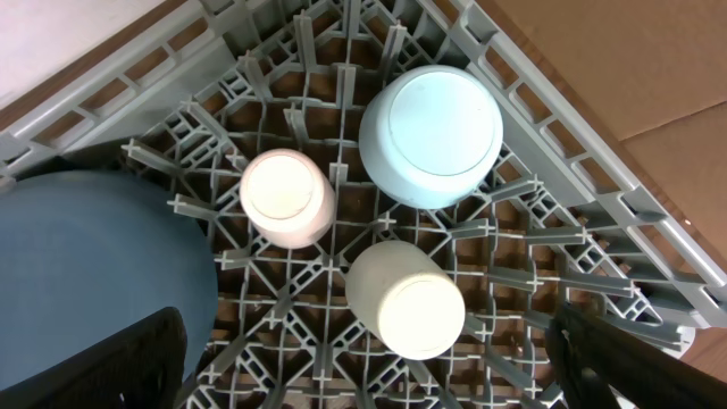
The remaining forward travel before the fingers are even with the white cup at [402, 294] is 4.4 inches.
Measured sideways from the fingers, the position of the white cup at [402, 294] is 1.0 inches right.
